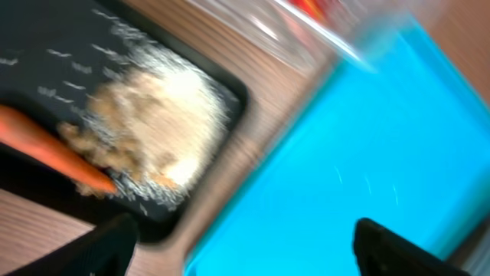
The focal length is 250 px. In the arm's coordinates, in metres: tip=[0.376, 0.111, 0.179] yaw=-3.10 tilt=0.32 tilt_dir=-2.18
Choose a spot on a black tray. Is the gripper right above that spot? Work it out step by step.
Black tray: pixel (57, 25)
Spot straight below the gripper: (211, 137)
Offset right in the picture ≈ -0.135 m
Offset up in the picture ≈ 0.105 m
Picture right, in the arm's axes = (cos(yaw), sin(yaw)) = (cos(-3.10), sin(-3.10)) = (-0.999, -0.042)
Picture up, in the arm's axes = (-sin(yaw), cos(yaw)) = (0.042, -0.999)
Move = offset right * picture right + offset up * picture up = -0.135 * (-0.999, -0.042) + 0.105 * (0.042, -0.999) = (0.139, -0.099) m
Goal = tip + move = (0.376, 0.111) + (0.139, -0.099) = (0.515, 0.012) m
Distance to move = sqrt(0.139^2 + (-0.099)^2) = 0.171 m
Lined up (within 0.02 m)? 0.171 >= 0.02, so no
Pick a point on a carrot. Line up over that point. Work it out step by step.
Carrot: pixel (24, 136)
Spot straight below the gripper: (211, 137)
Offset right in the picture ≈ -0.160 m
Offset up in the picture ≈ 0.010 m
Picture right, in the arm's axes = (cos(yaw), sin(yaw)) = (cos(-3.10), sin(-3.10)) = (-0.999, -0.042)
Picture up, in the arm's axes = (-sin(yaw), cos(yaw)) = (0.042, -0.999)
Move = offset right * picture right + offset up * picture up = -0.160 * (-0.999, -0.042) + 0.010 * (0.042, -0.999) = (0.160, -0.003) m
Goal = tip + move = (0.376, 0.111) + (0.160, -0.003) = (0.536, 0.108) m
Distance to move = sqrt(0.160^2 + (-0.003)^2) = 0.160 m
Already lined up (within 0.02 m)? 0.160 >= 0.02, so no
